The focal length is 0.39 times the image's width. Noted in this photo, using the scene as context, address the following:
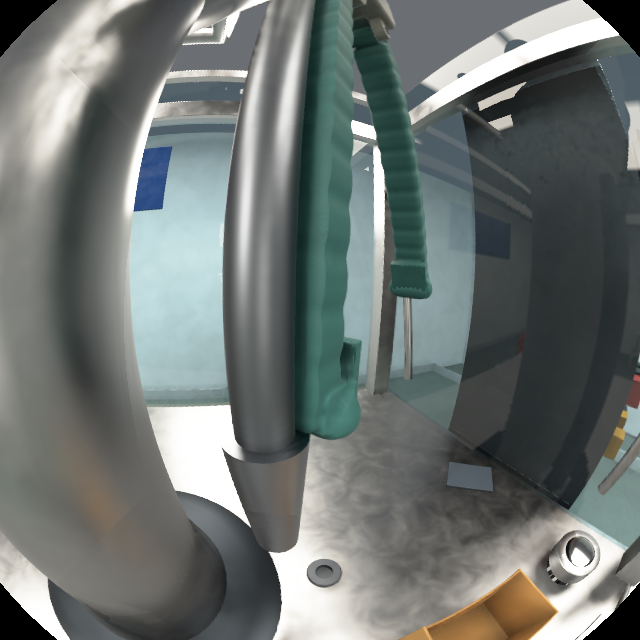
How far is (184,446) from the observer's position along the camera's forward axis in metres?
0.54

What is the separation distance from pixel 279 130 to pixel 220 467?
0.64 m

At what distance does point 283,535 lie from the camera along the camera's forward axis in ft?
0.28

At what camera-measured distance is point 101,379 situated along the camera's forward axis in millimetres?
116

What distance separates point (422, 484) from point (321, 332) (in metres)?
0.57

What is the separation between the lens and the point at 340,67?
0.217ft

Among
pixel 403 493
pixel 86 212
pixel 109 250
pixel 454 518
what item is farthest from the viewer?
pixel 403 493

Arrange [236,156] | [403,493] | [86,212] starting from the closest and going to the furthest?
[236,156]
[86,212]
[403,493]

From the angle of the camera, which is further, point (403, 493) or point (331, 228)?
point (403, 493)

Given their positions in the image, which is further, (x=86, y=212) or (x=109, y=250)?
(x=109, y=250)

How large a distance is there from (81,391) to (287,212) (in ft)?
0.51

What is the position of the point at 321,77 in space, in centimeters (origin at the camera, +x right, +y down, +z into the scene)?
(0.1, -9.8, 6.7)

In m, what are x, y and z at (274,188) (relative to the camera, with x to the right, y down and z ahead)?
(-0.013, -0.038, 0.064)

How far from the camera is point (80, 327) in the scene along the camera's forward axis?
0.10m

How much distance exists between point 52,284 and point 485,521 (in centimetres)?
67.5

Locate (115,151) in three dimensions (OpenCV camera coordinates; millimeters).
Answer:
(-139, -115, 101)

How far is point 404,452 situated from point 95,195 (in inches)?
29.11

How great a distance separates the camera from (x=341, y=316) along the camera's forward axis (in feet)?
0.31

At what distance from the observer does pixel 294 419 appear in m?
0.09

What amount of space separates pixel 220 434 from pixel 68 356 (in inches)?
4.22

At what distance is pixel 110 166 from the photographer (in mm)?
101

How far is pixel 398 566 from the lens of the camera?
252 mm

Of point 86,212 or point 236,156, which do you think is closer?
point 236,156
